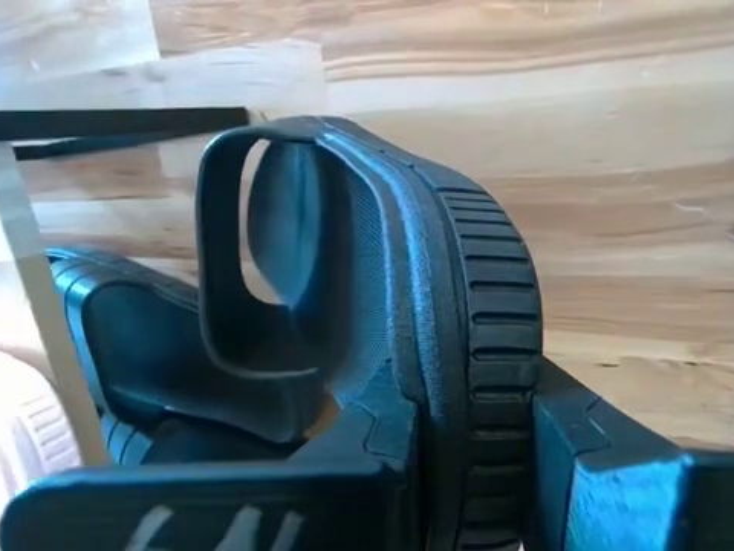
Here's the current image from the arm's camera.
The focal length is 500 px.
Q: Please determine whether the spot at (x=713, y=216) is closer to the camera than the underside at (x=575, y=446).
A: no
